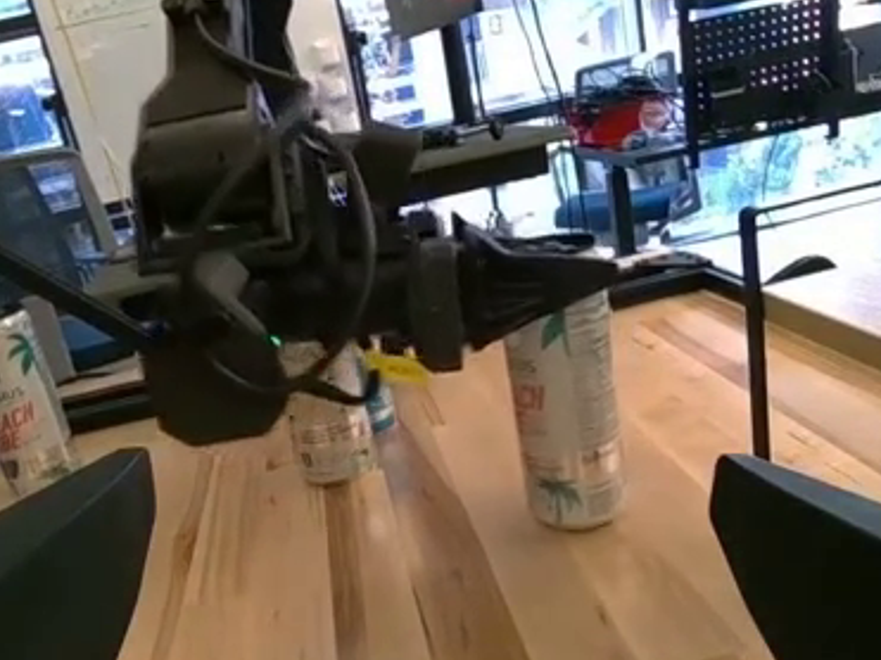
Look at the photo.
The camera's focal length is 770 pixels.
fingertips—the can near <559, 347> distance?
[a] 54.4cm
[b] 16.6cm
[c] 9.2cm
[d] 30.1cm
[d]

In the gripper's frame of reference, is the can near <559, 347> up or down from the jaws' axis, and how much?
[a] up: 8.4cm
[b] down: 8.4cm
[b]

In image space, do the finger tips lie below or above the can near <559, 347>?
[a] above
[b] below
[b]

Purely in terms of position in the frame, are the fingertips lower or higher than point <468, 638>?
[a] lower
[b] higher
[b]

